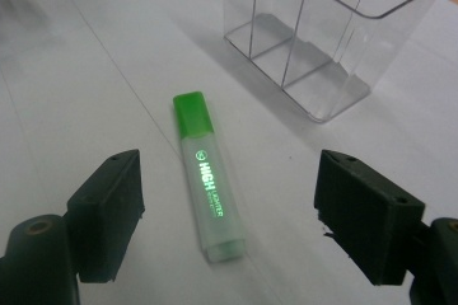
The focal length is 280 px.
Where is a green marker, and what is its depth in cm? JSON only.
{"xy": [216, 212], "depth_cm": 16.2}
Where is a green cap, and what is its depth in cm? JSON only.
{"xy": [188, 103], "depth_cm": 20.7}
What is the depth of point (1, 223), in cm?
18.2
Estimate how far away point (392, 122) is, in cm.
20.2
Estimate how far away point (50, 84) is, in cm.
24.4
